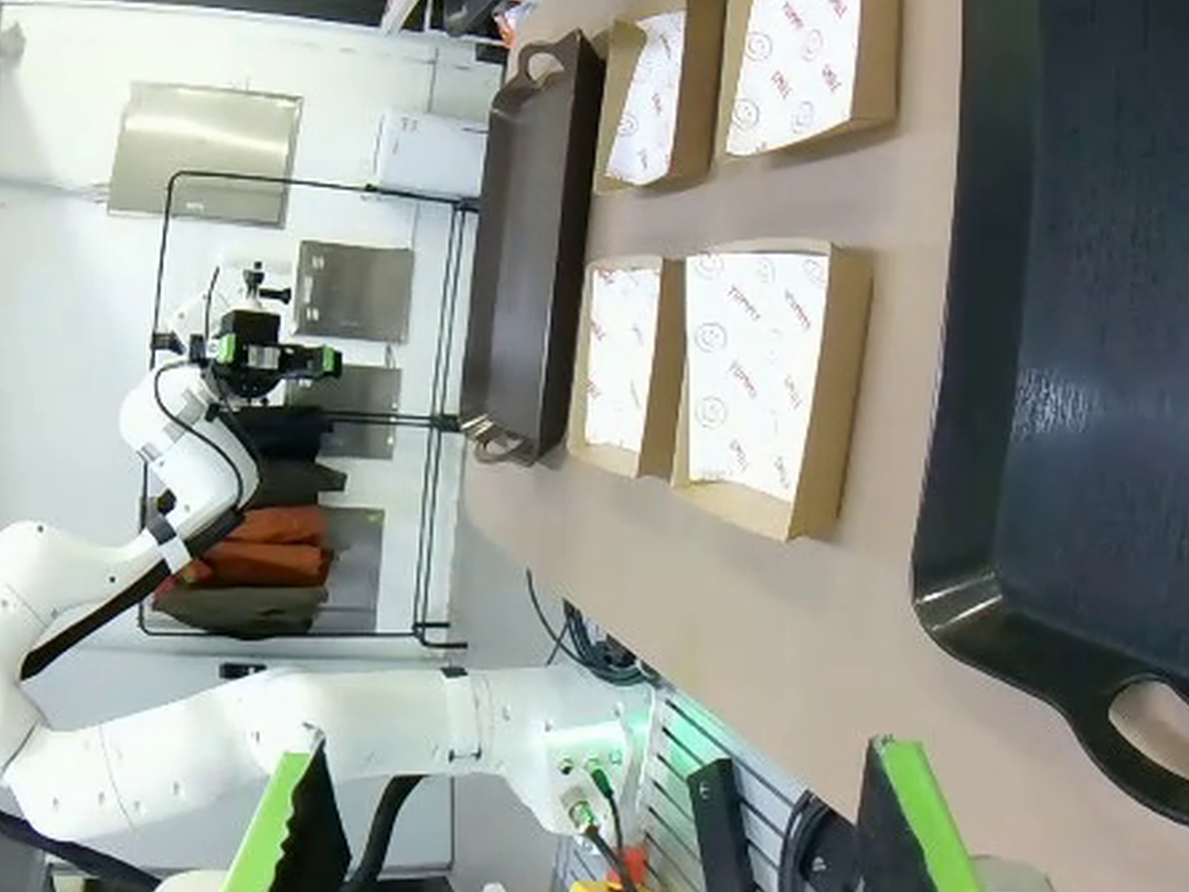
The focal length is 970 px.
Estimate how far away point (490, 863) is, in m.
3.839
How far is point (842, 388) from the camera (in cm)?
45.4
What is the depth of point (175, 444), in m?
0.934
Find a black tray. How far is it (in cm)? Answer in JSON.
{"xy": [549, 233], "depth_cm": 85.7}
